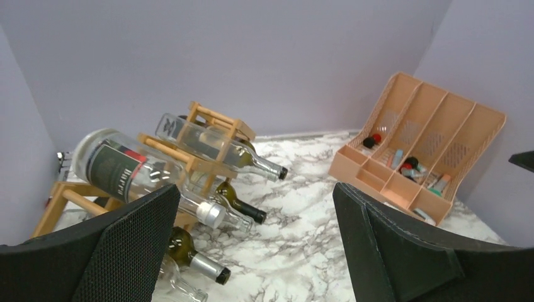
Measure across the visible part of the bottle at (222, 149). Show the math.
Actual size ≈ 28.2 cm
Edge pixels: (158, 125), (286, 173)
Apparent size = sqrt((286 - 158)^2 + (173 - 125)^2) = 137 px
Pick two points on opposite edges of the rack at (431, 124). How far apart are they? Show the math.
Actual size ≈ 34.5 cm
Edge pixels: (370, 114), (465, 174)
Apparent size = sqrt((465 - 370)^2 + (174 - 114)^2) = 112 px
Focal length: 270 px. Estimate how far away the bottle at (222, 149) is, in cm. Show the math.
Depth = focal length * actual size / apparent size = 270 * 28.2 / 137 = 55.6 cm
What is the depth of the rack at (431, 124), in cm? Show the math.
Depth = focal length * actual size / apparent size = 270 * 34.5 / 112 = 83.2 cm
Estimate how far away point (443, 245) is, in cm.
6.5
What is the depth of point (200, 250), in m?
0.590
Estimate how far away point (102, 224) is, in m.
0.087
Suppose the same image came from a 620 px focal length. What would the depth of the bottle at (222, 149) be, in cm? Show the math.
Depth = focal length * actual size / apparent size = 620 * 28.2 / 137 = 127.6 cm
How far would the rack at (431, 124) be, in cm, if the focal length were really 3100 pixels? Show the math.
Depth = focal length * actual size / apparent size = 3100 * 34.5 / 112 = 954.9 cm
